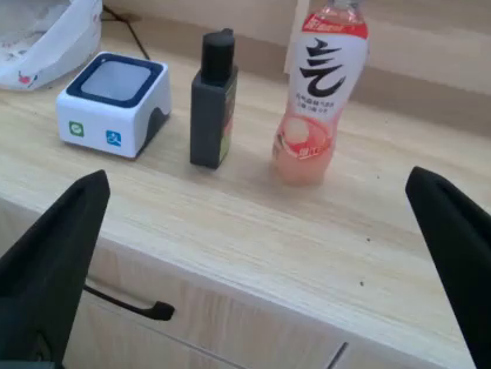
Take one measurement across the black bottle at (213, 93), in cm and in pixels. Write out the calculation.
Real size ~ 14.3 cm
Edge pixels: (206, 166), (219, 32)
Size in the image = sqrt((219 - 206)**2 + (166 - 32)**2) = 135 px
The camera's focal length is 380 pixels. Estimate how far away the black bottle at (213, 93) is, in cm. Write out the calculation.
Distance from the camera = focal length * real size / size in the image = 380 * 14.3 / 135 = 40.3 cm
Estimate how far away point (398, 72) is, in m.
0.641
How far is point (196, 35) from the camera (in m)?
0.697
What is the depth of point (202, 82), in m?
0.382
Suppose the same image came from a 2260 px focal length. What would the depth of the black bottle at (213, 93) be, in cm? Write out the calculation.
Distance from the camera = focal length * real size / size in the image = 2260 * 14.3 / 135 = 239.4 cm
